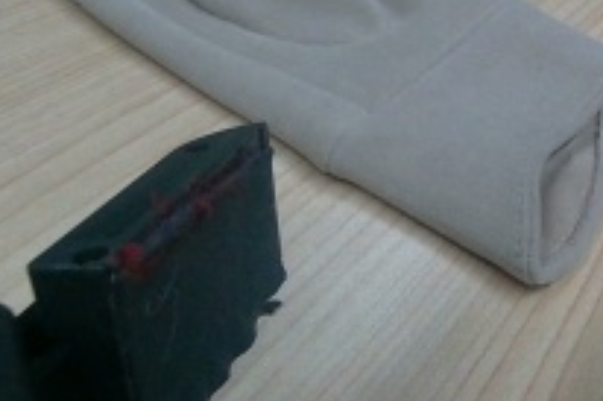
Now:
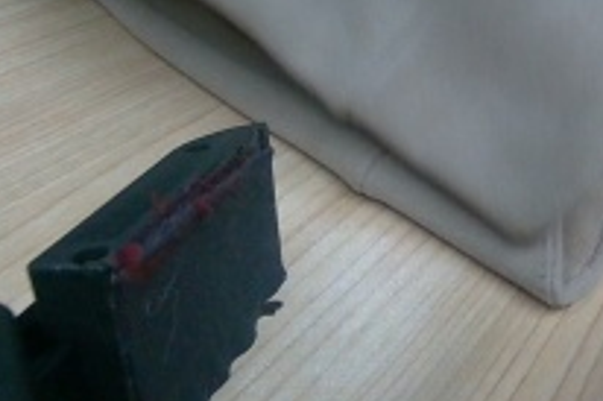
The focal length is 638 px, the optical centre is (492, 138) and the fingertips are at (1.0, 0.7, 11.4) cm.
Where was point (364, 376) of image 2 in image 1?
[329, 366]
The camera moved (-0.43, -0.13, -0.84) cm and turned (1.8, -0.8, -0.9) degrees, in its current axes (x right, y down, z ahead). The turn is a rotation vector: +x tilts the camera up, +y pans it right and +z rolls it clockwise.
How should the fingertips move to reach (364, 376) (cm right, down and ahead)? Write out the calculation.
Same point in image 1: (329, 366)
Lens distortion: small
Corrected for the turn = (329, 366) rotated by (-1.8, 0.8, 0.9) degrees = (333, 385)
Disparity in x = 333 − 364 = -31 px
Pixels from centre = 333 − 492 = -159 px
Depth = (focal length × move right − pixels from centre × move ahead) ÷ disparity = (638 × (-0.43) − (-159) × (-0.84)) ÷ (-31) = (-274.34 − 133.56) ÷ (-31) = -407.9 ÷ (-31) = 13.2 cm
Right of the camera = (x − centre x) × depth ÷ focal length = (364 − 492) × 13.2 ÷ 638 = -2.6 cm
Down from the camera = (y − centre y) × depth ÷ focal length = (376 − 138) × 13.2 ÷ 638 = 4.9 cm
Offset = (right, down, depth) − fingertips = (-2.6, 4.9, 13.2) − (1.0, 0.7, 11.4) = (-3.6, 4.2, 1.8) cm
Would closing now pinch that exact spot? no
